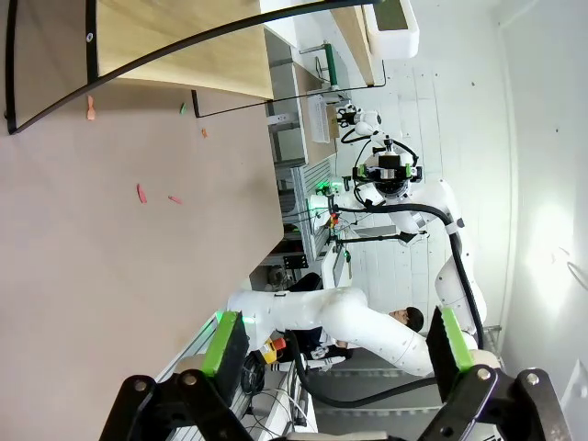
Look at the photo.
1. State how much farther from the camera the point at (545, 207) is than the point at (121, 61). Answer in feet. Return JSON.
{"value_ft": 7.3}
2. Determine the distance from the point at (411, 299) to the point at (121, 61). Answer in feet. Return JSON.
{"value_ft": 13.6}
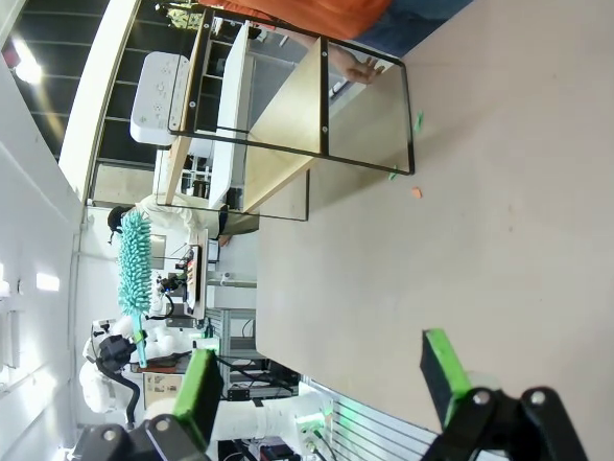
3. State how much farther from the camera the point at (265, 388) is than the point at (276, 358). Answer in feet. Return JSON.
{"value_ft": 4.8}
4. Determine the distance from the point at (41, 261) to the point at (276, 358). Answer in feet. Return JSON.
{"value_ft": 13.2}
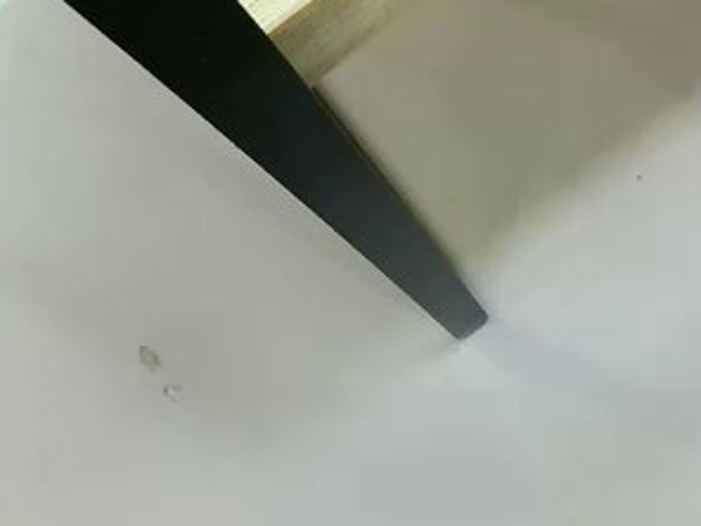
5. Determine the distance from the point at (320, 290) to the point at (671, 55). Answer in feet. Return JSON.
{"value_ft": 0.4}
